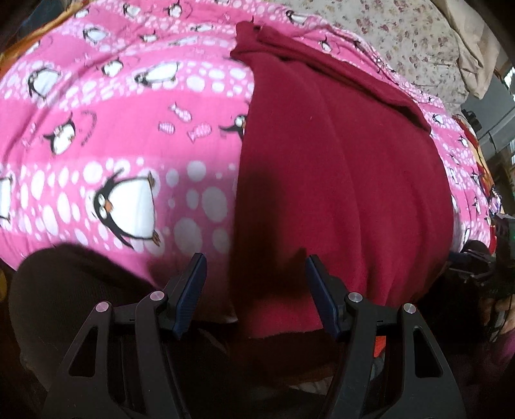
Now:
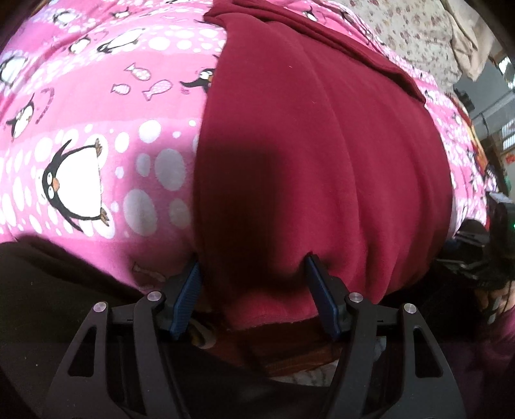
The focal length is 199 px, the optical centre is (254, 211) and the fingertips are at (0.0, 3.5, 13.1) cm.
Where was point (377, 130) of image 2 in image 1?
[382, 167]
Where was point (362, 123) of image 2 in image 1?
[369, 162]
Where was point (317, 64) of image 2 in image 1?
[331, 106]
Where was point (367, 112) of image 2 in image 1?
[374, 152]
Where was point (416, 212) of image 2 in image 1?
[415, 237]
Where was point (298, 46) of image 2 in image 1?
[315, 89]
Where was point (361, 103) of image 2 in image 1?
[369, 143]
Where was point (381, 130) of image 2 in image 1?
[386, 166]
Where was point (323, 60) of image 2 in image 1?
[336, 101]
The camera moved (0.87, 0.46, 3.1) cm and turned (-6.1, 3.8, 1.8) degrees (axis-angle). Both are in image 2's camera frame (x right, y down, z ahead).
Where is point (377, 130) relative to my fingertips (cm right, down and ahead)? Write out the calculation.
Same point in image 1: (382, 167)
Lens distortion: too large to triangulate
Depth by eye: about 14.4 cm
Right of the camera: about 11.1 cm
Down from the camera: about -7.3 cm
From the fingertips = (right, down, depth) - fingertips = (11.1, -7.3, 14.4) - (0.0, 3.5, 13.1) = (11.1, -10.8, 1.3) cm
Is that point where the fingertips would close? no
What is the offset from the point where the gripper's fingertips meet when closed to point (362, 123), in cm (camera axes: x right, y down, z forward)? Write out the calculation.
Same point in image 1: (369, 162)
Lens distortion: too large to triangulate
Depth by eye: about 13.7 cm
Right of the camera: about 9.0 cm
Down from the camera: about -7.3 cm
From the fingertips = (right, down, depth) - fingertips = (9.0, -7.3, 13.7) - (0.0, 3.5, 13.1) = (9.0, -10.8, 0.6) cm
Is that point where the fingertips would close? no
